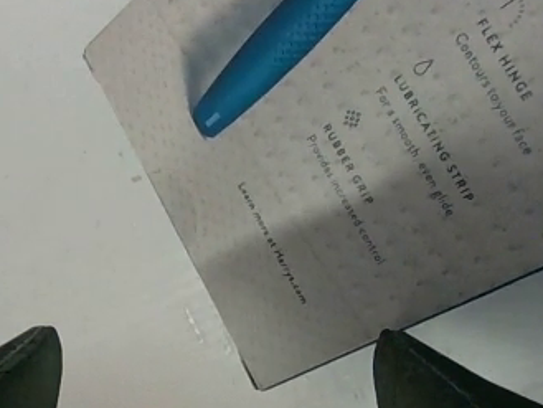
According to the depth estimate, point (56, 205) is 0.244m from the camera.
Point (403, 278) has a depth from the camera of 0.152m.
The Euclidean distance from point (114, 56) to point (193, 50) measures 0.027m.
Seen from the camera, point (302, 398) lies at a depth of 0.204m.
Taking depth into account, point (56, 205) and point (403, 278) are 0.146m apart.
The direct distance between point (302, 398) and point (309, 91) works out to 0.100m.
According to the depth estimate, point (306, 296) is 0.164m from the camera.
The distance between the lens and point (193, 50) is 0.172m.
